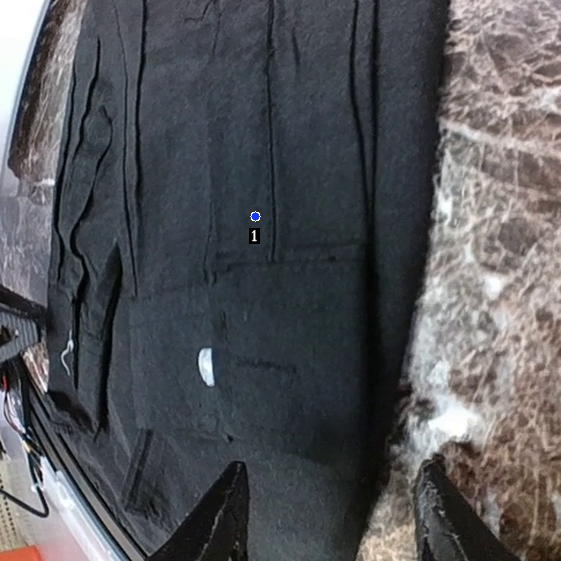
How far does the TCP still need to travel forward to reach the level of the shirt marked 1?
47 mm in the pointing direction.

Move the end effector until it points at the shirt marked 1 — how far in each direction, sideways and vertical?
21 mm to the left and 50 mm up in the gripper frame.

